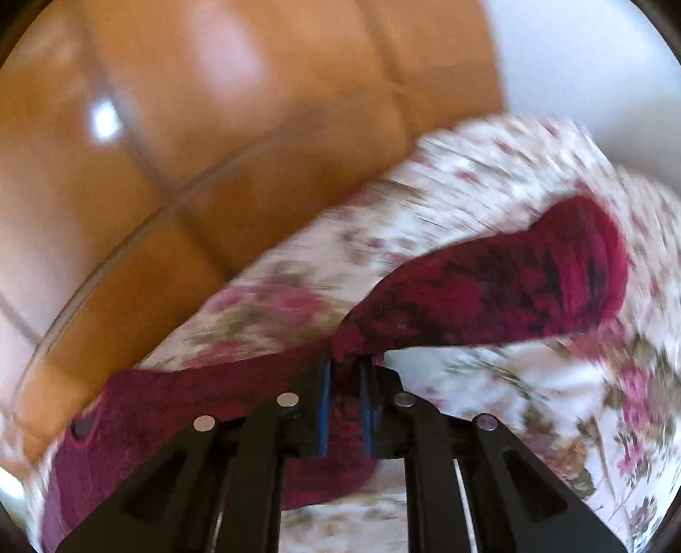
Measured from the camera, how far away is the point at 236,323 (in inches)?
10.47

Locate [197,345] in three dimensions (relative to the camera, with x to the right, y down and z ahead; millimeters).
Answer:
(-160, 77, 264)

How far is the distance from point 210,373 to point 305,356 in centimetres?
10.1

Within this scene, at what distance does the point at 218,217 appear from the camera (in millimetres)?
333

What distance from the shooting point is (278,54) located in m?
0.249

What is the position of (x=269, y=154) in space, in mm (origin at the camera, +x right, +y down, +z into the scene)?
(-95, -164, 323)

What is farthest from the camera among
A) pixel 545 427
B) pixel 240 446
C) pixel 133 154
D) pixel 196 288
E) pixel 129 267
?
pixel 196 288

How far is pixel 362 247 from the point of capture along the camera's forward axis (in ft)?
0.940

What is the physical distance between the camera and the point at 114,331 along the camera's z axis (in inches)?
12.48

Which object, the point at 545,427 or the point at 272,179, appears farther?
the point at 272,179

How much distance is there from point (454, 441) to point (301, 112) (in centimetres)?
37.6

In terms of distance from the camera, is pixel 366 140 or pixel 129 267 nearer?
pixel 129 267

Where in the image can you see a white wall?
(583, 55)

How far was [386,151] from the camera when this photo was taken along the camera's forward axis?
404 mm

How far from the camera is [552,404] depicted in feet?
0.402

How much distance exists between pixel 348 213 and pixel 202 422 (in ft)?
0.997

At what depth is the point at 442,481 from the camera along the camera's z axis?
1.76 inches

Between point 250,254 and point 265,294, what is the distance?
0.409 feet
